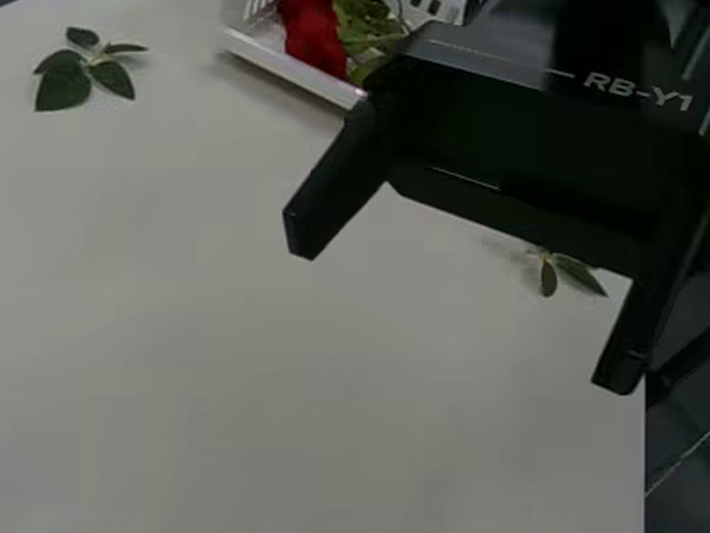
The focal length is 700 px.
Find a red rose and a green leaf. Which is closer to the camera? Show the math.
Red rose: pixel (316, 38), depth ~ 74.3 cm
Green leaf: pixel (54, 90), depth ~ 64.4 cm
Compare the depths: 64.4 < 74.3
Closer to the camera: green leaf
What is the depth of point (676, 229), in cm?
19.1
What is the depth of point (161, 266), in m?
0.54
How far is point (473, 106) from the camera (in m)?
0.22
